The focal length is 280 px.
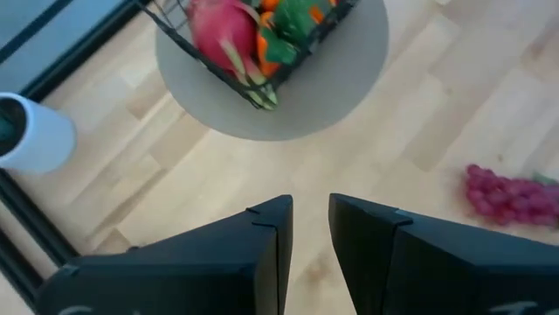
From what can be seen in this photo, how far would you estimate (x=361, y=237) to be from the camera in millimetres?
70

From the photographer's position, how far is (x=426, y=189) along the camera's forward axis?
39.8 cm

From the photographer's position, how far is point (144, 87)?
17.51 inches

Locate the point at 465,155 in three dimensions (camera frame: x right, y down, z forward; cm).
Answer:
(26.5, -0.7, 40.6)

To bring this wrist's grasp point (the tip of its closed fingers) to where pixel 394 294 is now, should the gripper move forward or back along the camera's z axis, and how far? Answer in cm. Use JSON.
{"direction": "back", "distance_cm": 5.5}

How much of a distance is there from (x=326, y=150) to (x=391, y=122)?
107mm

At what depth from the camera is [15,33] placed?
47.1cm

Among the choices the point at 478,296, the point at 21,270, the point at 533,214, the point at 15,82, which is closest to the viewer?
the point at 478,296

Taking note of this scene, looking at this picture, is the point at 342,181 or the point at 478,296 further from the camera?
the point at 342,181

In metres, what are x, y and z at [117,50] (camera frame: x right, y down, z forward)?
(-0.270, -0.180, 0.460)

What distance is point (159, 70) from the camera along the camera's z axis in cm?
45.0

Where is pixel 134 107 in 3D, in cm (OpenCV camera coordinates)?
(-23.0, -8.2, 43.9)

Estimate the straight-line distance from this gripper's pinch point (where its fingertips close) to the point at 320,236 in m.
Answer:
0.30

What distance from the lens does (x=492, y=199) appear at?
350 mm

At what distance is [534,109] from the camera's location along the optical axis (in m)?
0.42

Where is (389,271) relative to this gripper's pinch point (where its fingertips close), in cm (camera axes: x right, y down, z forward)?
(1.1, 0.3, -5.3)

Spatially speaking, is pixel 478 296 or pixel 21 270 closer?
pixel 478 296

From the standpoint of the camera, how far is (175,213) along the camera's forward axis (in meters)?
0.40

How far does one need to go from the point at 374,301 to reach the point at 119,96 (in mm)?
489

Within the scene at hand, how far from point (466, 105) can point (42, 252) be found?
2.123 ft

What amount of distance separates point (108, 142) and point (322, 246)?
1.161ft

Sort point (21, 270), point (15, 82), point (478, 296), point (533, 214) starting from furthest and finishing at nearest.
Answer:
point (15, 82), point (21, 270), point (533, 214), point (478, 296)

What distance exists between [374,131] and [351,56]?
0.13 m

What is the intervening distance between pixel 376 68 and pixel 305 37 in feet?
0.70

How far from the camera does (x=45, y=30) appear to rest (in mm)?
469

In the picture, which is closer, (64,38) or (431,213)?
(431,213)

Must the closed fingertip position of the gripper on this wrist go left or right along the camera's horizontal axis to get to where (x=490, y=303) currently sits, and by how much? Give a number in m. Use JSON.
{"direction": "right", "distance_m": 0.018}
